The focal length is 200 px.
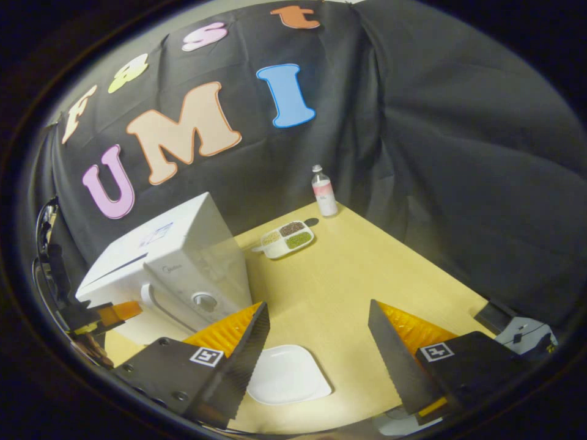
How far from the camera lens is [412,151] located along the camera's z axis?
601 millimetres

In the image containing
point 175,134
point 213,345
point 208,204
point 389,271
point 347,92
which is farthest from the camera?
point 347,92

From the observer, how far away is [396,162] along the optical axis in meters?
0.695

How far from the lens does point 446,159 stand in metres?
0.482

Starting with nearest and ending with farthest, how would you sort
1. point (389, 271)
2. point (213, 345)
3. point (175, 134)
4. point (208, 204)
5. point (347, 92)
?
point (213, 345) → point (389, 271) → point (208, 204) → point (175, 134) → point (347, 92)

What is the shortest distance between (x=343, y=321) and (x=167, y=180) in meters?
0.705

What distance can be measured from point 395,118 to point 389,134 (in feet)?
0.287

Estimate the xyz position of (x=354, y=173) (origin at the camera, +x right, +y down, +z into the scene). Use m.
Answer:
(0.241, -0.213, 0.736)

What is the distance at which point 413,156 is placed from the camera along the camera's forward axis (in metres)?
0.607

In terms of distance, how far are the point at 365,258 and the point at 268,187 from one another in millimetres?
448

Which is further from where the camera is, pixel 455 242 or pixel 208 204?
pixel 455 242

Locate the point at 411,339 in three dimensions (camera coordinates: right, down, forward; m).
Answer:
(0.062, 0.074, 0.071)

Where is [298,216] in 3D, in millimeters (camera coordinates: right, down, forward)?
(16, -16, 709)

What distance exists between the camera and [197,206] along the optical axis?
37.9 centimetres

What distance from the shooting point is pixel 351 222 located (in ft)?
1.823

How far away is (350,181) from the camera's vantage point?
0.744 m

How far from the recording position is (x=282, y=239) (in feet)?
1.931

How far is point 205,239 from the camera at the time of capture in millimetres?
325

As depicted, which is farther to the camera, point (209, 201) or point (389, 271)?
point (209, 201)

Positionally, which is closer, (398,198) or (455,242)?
(455,242)

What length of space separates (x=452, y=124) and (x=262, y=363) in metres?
0.870

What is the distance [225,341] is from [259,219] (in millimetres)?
660

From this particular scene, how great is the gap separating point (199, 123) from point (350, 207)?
696 millimetres
